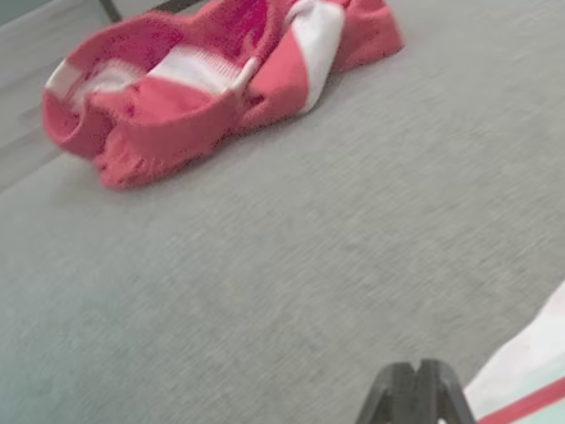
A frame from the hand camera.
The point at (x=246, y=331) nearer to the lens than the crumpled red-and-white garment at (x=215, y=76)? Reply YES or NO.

YES

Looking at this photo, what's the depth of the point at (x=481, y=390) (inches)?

About 5.1in

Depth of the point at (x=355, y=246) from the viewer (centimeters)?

About 23.0cm

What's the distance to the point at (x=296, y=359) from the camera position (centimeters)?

About 19.9cm

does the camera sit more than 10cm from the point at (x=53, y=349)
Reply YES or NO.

YES

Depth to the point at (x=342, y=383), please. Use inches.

About 7.1in

